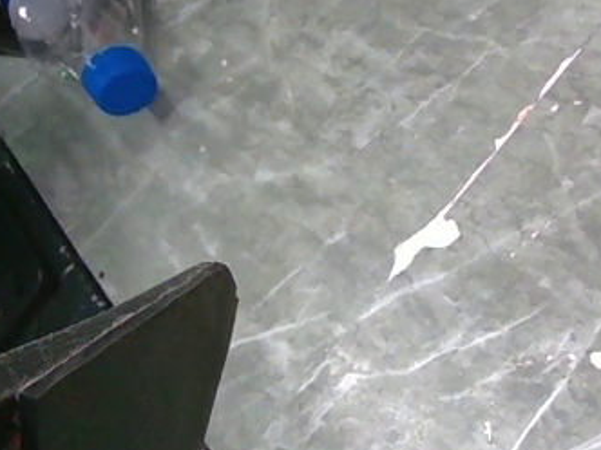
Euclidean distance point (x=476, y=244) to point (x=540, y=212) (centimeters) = 2.7
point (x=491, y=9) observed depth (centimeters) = 31.4
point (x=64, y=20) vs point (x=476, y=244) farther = point (x=64, y=20)
